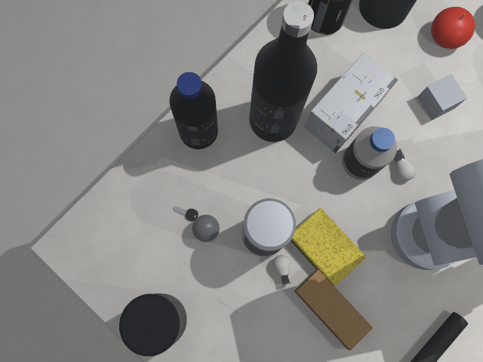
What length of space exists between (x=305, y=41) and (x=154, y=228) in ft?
1.203

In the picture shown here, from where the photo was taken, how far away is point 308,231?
72.2cm

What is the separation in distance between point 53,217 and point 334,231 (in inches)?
36.32

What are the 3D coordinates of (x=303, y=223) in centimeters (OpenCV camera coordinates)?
(9.0, 6.2, 72.4)

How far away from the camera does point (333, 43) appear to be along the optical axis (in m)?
0.815

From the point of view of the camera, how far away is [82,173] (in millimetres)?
1403

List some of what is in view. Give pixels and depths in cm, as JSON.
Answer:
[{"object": "ball", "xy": [205, 228], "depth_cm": 70.5}]

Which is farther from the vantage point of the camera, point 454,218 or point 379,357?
point 379,357

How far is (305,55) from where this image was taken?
0.557 metres

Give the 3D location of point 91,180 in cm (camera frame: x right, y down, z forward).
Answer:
(-41.9, -0.1, 139.9)

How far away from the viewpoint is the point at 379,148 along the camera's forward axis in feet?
2.151

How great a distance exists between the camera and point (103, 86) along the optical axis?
1461 millimetres

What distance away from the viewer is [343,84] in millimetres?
723

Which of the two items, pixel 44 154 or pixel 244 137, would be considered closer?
pixel 244 137

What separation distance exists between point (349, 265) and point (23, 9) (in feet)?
4.285

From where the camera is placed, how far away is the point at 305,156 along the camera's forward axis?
0.772 m

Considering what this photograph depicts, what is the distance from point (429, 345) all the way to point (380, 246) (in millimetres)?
150

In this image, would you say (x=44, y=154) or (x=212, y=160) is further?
(x=44, y=154)
